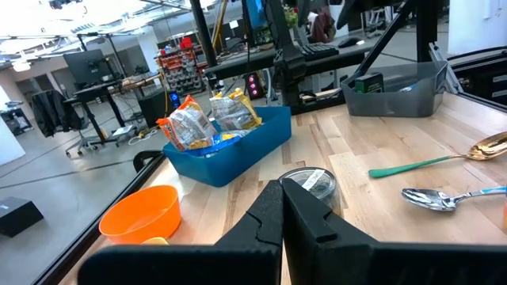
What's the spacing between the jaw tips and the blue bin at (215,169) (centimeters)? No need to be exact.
Roughly 36 centimeters.

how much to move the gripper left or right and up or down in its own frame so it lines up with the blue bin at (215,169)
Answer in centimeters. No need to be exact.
8 centimeters left; 14 centimeters down.

